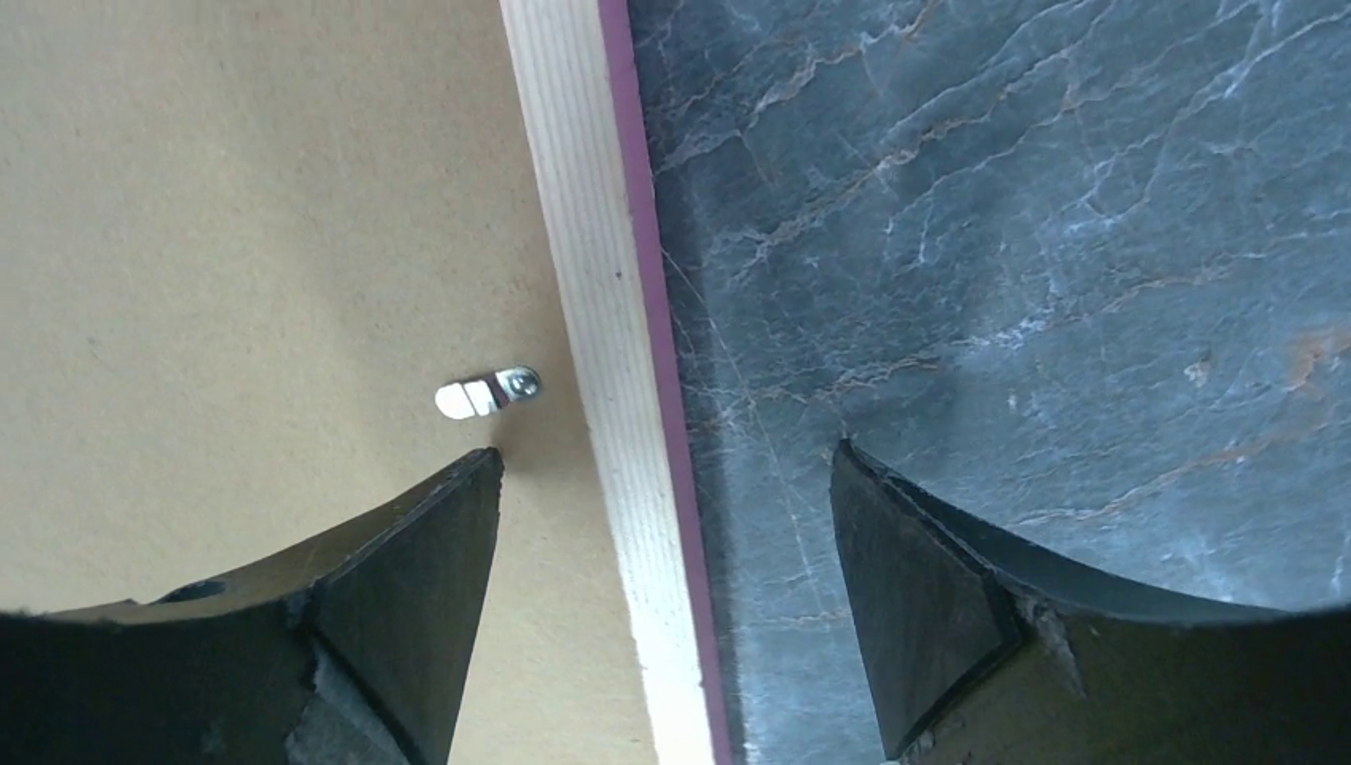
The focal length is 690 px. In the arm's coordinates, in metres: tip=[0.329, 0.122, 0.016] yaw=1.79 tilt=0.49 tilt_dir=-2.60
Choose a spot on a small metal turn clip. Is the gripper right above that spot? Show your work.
Small metal turn clip: pixel (485, 394)
Spot straight below the gripper: (668, 451)
Gap right in the image ≈ -0.042 m
Gap up in the image ≈ 0.011 m
Image right, in the arm's axes = (cos(yaw), sin(yaw)) = (cos(1.79), sin(1.79)) = (-0.217, 0.976)
Image up, in the arm's axes = (-sin(yaw), cos(yaw)) = (-0.976, -0.217)
Move = gap right × image right + gap up × image up = -0.042 × (-0.217, 0.976) + 0.011 × (-0.976, -0.217) = (-0.002, -0.043) m
New position = tip + move = (0.329, 0.122) + (-0.002, -0.043) = (0.327, 0.079) m
Distance to move = √((-0.002)² + (-0.043)²) = 0.043 m
Lined up (within 0.02 m)? 0.043 ≥ 0.02, so no
